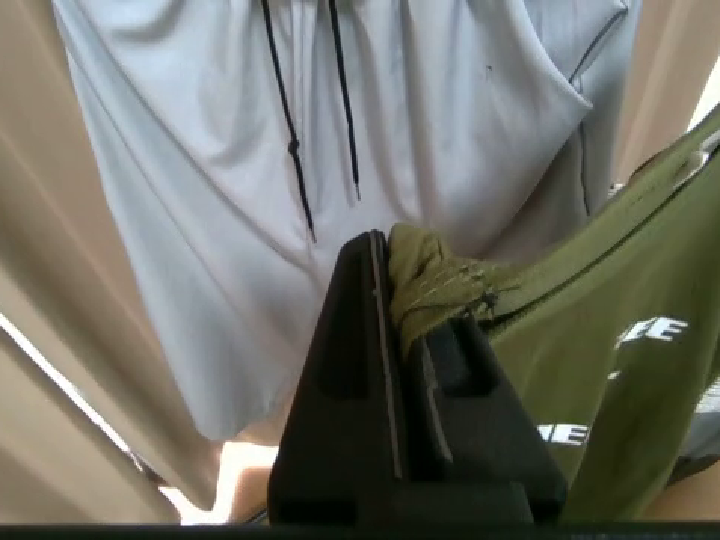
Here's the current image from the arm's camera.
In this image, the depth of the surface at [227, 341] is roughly 67.2 centimetres.
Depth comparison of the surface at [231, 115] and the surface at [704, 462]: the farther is the surface at [704, 462].
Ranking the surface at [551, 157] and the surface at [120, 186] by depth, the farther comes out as the surface at [120, 186].
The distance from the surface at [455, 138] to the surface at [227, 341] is 43.7 centimetres.
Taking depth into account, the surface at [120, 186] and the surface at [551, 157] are 40.4 centimetres apart.
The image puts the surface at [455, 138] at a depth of 38.2 centimetres.
